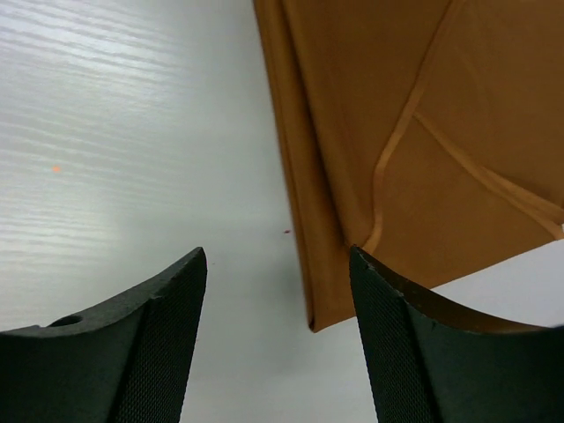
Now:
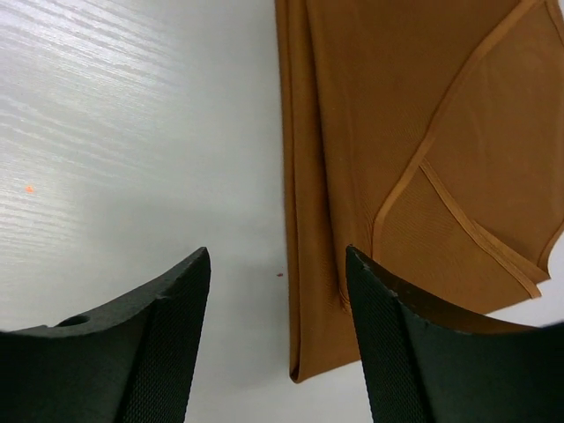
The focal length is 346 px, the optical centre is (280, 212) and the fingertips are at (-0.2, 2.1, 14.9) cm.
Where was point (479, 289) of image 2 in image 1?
[495, 235]
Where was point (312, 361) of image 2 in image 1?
[327, 311]
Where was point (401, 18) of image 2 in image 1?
out of view
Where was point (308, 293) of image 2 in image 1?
[314, 246]
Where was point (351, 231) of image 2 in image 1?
[348, 186]
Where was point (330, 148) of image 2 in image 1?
[316, 104]
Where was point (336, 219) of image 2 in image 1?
[332, 173]
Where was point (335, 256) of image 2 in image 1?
[336, 209]
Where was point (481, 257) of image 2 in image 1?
[494, 202]
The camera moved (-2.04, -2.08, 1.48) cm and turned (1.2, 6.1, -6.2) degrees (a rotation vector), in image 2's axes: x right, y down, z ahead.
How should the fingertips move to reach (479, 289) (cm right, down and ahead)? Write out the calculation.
In image 1: (495, 235)
Lens distortion: small
Without the rotation = (495, 235) rotated by (-1.2, -6.1, 6.2) degrees = (444, 261)
Parallax in x = 444 - 479 = -35 px
Pixels from centre = 444 - 280 = 164 px
Depth = (focal length × move right - pixels from centre × move ahead) / parallax = (346 × (-2.04) - 164 × 1.48) / (-35) = (-705.84 - 242.72) / (-35) = -948.56 / (-35) = 27.1 cm
Right of the camera ≈ 15.8 cm
Down from the camera ≈ 6.1 cm
From the fingertips = (right, down, depth) - fingertips = (15.8, 6.1, 27.1) - (-0.2, 2.1, 14.9) = (16.0, 4.0, 12.2) cm
Between the fingers? no
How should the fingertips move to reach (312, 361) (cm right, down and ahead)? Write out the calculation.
In image 1: (327, 311)
Lens distortion: small
Without the rotation = (327, 311) rotated by (-1.2, -6.1, 6.2) degrees = (279, 321)
Parallax in y = 321 - 361 = -40 px
Pixels from centre = 321 - 212 = 109 px
Depth = (focal length × move down - pixels from centre × move ahead) / parallax = (346 × (-2.08) - 109 × 1.48) / (-40) = (-719.68 - 161.32) / (-40) = -881 / (-40) = 22.0 cm
Right of the camera = (x - centre x) × depth / focal length = (312 - 280) × 22.0 / 346 = 2.0 cm
Down from the camera = (y - centre y) × depth / focal length = (361 - 212) × 22.0 / 346 = 9.5 cm
From the fingertips = (right, down, depth) - fingertips = (2.0, 9.5, 22.0) - (-0.2, 2.1, 14.9) = (2.2, 7.4, 7.1) cm
Between the fingers? no
